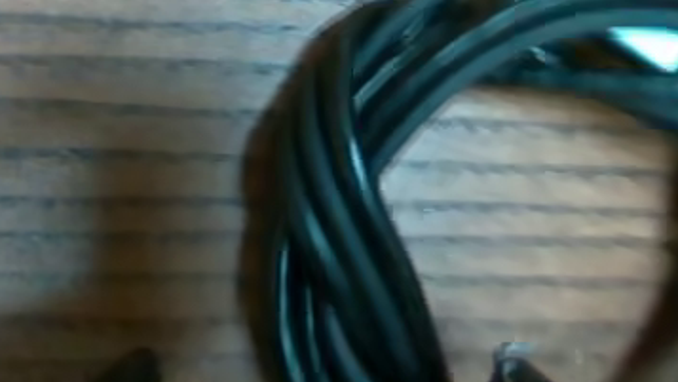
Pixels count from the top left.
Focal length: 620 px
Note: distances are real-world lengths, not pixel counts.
[INFO] dist the spot at (325, 303) to the spot at (631, 223): 2.6 inches.
[INFO] the spot at (631, 223) z-depth: 4.8 inches.
[INFO] camera-to-spot at (192, 375) distance: 4.1 inches.
[INFO] estimated depth of the spot at (325, 303): 3.8 inches.
